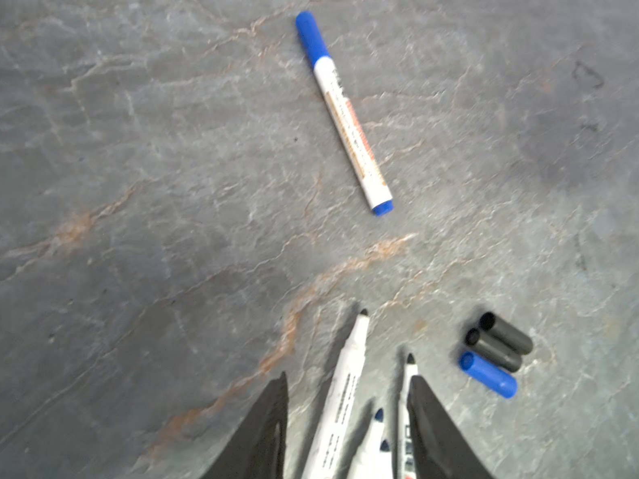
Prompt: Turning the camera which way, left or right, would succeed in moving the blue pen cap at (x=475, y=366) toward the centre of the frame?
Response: Right

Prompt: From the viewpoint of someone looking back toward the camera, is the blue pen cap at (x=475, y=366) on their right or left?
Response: Left

